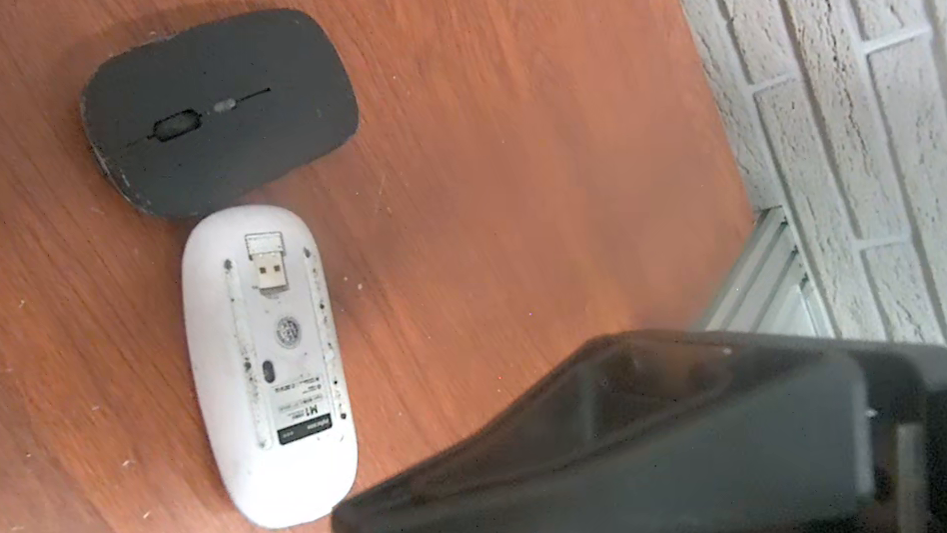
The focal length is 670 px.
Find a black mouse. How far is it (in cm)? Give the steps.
Position in the image: (221, 106)
Edge pixels: (99, 161), (339, 59)
Apparent span = √((339 − 99)² + (161 − 59)²) = 261 px
Actual span ≈ 10.6 cm
Distance = focal length × actual span / apparent span = 670 × 10.6 / 261 = 27.2 cm
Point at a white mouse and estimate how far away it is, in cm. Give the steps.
Position in the image: (267, 360)
Edge pixels: (195, 379), (339, 351)
Apparent span = √((339 − 195)² + (379 − 351)²) = 147 px
Actual span ≈ 5.3 cm
Distance = focal length × actual span / apparent span = 670 × 5.3 / 147 = 24.2 cm
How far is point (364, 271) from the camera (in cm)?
31.0
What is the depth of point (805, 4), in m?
0.537
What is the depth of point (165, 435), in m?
0.242
